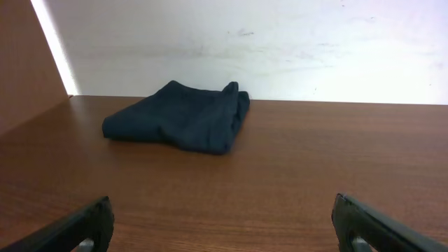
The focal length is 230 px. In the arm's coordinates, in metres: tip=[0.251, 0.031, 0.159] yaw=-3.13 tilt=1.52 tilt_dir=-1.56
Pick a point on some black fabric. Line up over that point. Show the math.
Black fabric: pixel (187, 117)
Spot straight below the gripper: below the image
Gap right in the image: about -0.080 m
Gap up in the image: about 0.357 m
Image right, in the arm's axes = (cos(yaw), sin(yaw)) = (cos(-3.13), sin(-3.13)) = (-1.000, -0.012)
Image up, in the arm's axes = (-sin(yaw), cos(yaw)) = (0.012, -1.000)
Move = gap right * image right + gap up * image up = -0.080 * (-1.000, -0.012) + 0.357 * (0.012, -1.000) = (0.084, -0.356) m
Goal = tip + move = (0.251, 0.031) + (0.084, -0.356) = (0.335, -0.325) m
Length of the move = sqrt(0.084^2 + (-0.356)^2) = 0.366 m
Already lined up (within 0.02 m)? 0.366 >= 0.02, so no
